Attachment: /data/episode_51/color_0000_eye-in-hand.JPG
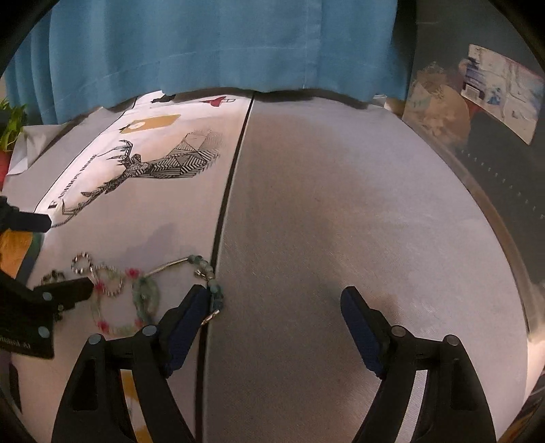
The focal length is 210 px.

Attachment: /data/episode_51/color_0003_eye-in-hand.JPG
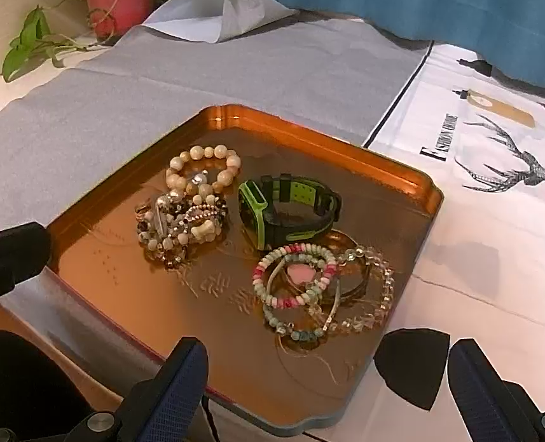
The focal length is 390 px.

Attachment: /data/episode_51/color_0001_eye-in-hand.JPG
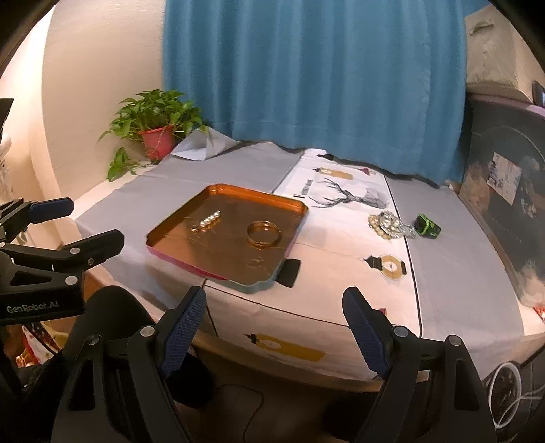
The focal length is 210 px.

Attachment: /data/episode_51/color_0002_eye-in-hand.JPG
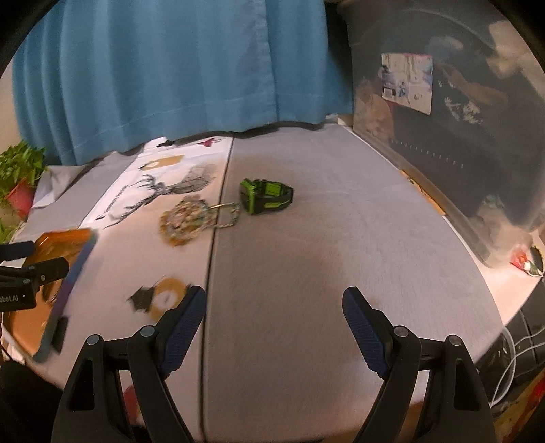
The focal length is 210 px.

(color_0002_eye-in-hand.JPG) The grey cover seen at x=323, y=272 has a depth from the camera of 21.0 cm.
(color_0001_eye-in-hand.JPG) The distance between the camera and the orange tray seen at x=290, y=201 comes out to 45.9 cm.
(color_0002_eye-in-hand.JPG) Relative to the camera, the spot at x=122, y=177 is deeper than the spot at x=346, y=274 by 22.5 cm.
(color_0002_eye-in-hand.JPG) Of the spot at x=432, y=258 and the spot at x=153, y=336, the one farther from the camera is the spot at x=432, y=258.
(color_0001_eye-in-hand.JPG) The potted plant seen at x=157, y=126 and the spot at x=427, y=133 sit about 100.8 cm from each other.
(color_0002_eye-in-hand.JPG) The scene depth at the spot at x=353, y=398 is 11.6 cm.
